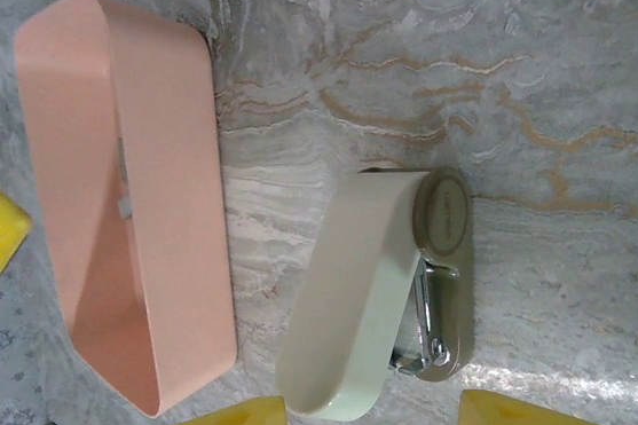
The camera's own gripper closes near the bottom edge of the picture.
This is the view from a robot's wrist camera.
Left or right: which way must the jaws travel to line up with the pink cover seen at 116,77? The pink cover seen at 116,77? left.
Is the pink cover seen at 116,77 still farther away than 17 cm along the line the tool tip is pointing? No
